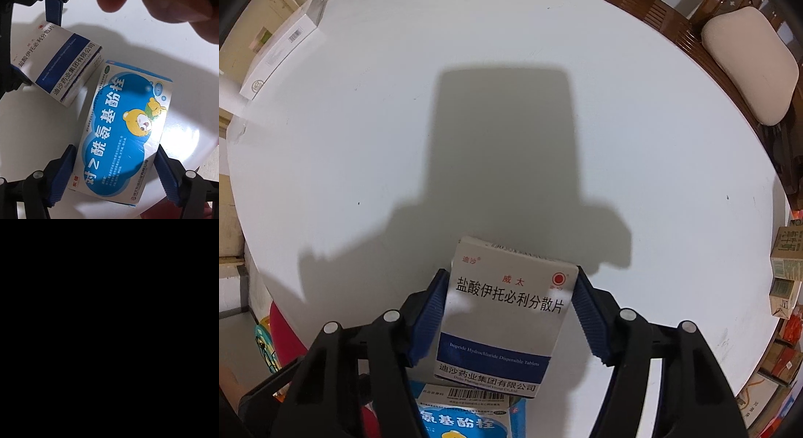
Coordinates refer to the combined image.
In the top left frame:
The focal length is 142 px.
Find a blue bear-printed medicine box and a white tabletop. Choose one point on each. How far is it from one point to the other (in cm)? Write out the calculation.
Blue bear-printed medicine box: at (122, 130), depth ≈ 10.2 cm
White tabletop: at (196, 84), depth ≈ 13.7 cm
Gap across the image ≈ 9.6 cm
Depth gap = 13.7 - 10.2 = 3.5 cm
Total distance = sqrt(gap across the image^2 + depth gap^2) = sqrt(9.6^2 + 3.5^2) = 10.2 cm
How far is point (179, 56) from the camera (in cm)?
14.0
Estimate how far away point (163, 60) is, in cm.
13.8
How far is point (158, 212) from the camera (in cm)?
46.2
